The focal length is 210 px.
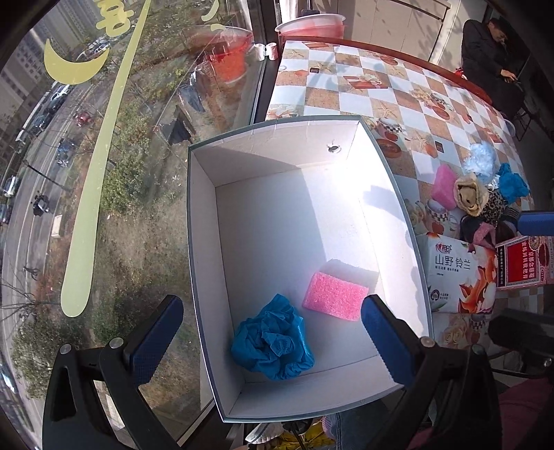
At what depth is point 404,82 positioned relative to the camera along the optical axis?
0.34 meters

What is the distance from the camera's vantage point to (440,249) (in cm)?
18.8

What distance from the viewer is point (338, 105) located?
0.33 m

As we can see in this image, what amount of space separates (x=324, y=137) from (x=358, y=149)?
4.7 cm

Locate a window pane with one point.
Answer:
[104, 173]

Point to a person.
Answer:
(492, 52)

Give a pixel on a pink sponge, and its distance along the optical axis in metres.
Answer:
(334, 296), 0.229 metres

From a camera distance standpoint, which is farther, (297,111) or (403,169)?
(297,111)

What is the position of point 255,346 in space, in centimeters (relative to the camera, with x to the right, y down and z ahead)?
(-1.7, 11.3, 19.8)

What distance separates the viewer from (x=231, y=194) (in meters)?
0.30

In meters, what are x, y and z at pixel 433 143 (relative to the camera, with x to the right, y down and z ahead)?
(0.315, -0.181, 0.295)

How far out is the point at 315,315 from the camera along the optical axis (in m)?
0.24

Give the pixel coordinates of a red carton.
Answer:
(526, 260)

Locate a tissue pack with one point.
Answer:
(457,273)

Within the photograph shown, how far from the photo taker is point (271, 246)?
10.74 inches

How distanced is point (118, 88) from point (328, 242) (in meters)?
0.31

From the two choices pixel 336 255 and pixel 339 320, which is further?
pixel 336 255

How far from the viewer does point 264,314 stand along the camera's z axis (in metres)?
0.22

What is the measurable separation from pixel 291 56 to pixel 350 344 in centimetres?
60.0

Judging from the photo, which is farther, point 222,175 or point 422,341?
point 222,175

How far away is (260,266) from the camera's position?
0.879ft

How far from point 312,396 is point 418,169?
363 millimetres

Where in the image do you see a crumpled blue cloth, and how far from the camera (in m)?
(274, 343), 0.198 m
